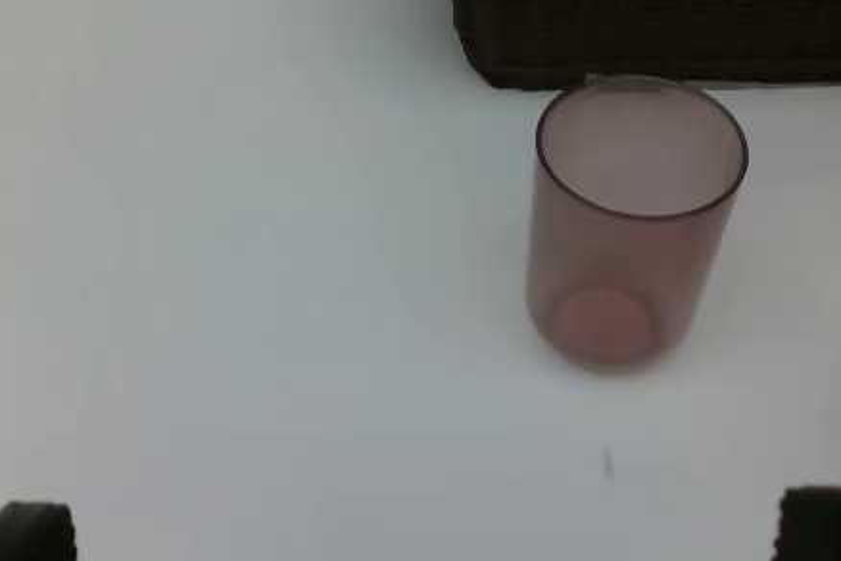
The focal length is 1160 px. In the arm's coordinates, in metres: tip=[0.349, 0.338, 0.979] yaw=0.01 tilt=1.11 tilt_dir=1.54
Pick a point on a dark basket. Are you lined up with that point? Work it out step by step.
Dark basket: pixel (692, 10)
Where the gripper would land if lowered vertically: below the picture
Offset right in the picture ≈ 0.137 m
Offset up in the picture ≈ 0.335 m
Picture right, in the arm's axes = (cos(yaw), sin(yaw)) = (cos(0.01), sin(0.01)) = (1.000, 0.010)
Picture up, in the arm's axes = (-sin(yaw), cos(yaw)) = (-0.010, 1.000)
Move = offset right · picture right + offset up · picture up = 0.137 · (1.000, 0.010) + 0.335 · (-0.010, 1.000) = (0.134, 0.336) m
Target = tip + move = (0.349, 0.338) + (0.134, 0.336) = (0.483, 0.674) m
Length of the move = √(0.134² + 0.336²) = 0.362 m
Lined up (within 0.02 m)? 0.362 ≥ 0.02, so no
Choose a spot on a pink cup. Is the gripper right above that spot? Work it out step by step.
Pink cup: pixel (634, 221)
Where the gripper would land if lowered vertically: below the picture
Offset right in the picture ≈ 0.083 m
Offset up in the picture ≈ 0.182 m
Picture right, in the arm's axes = (cos(yaw), sin(yaw)) = (cos(0.01), sin(0.01)) = (1.000, 0.010)
Picture up, in the arm's axes = (-sin(yaw), cos(yaw)) = (-0.010, 1.000)
Move = offset right · picture right + offset up · picture up = 0.083 · (1.000, 0.010) + 0.182 · (-0.010, 1.000) = (0.081, 0.183) m
Target = tip + move = (0.349, 0.338) + (0.081, 0.183) = (0.430, 0.521) m
Length of the move = √(0.081² + 0.183²) = 0.200 m
Lined up (within 0.02 m)? 0.200 ≥ 0.02, so no
